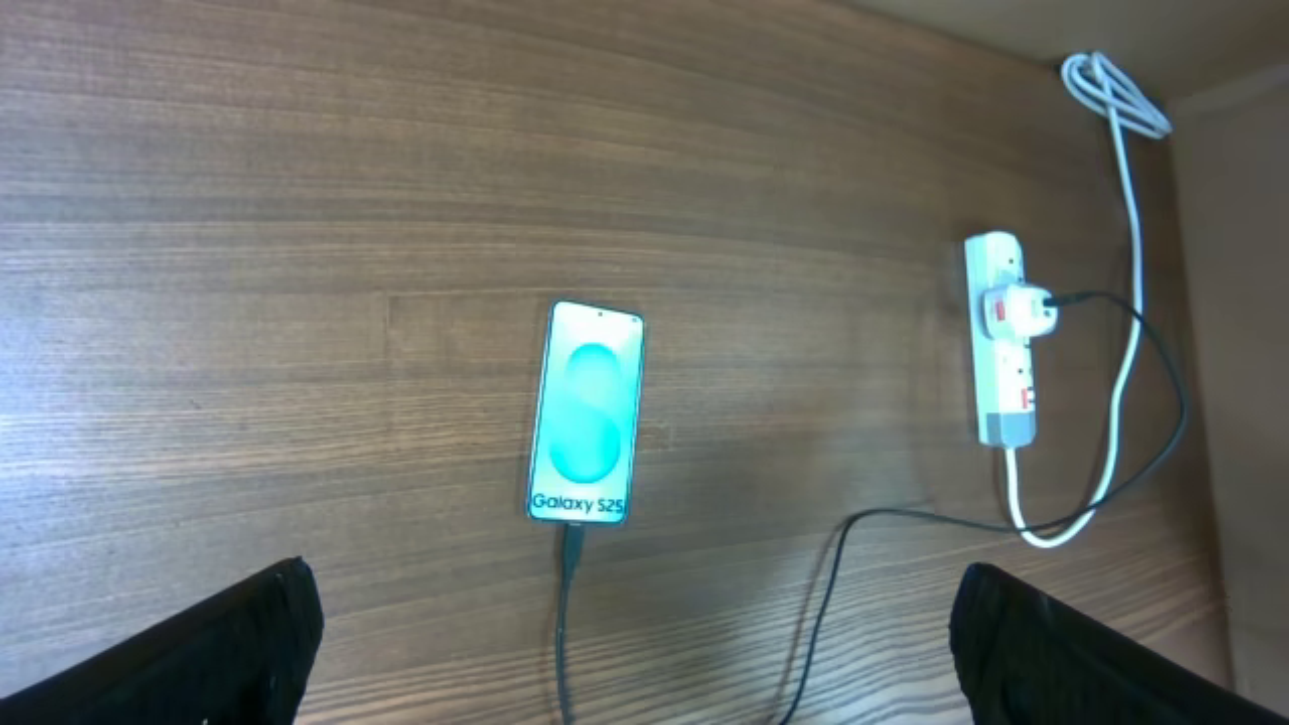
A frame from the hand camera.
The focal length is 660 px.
If a scanner bar swept this photo starting at its right side, which would it pass over sooner, the phone or the socket?
A: the socket B: the phone
Answer:
A
Which way in the image would the socket need to slide to cover the phone, right or left?
A: left B: right
Answer:
A
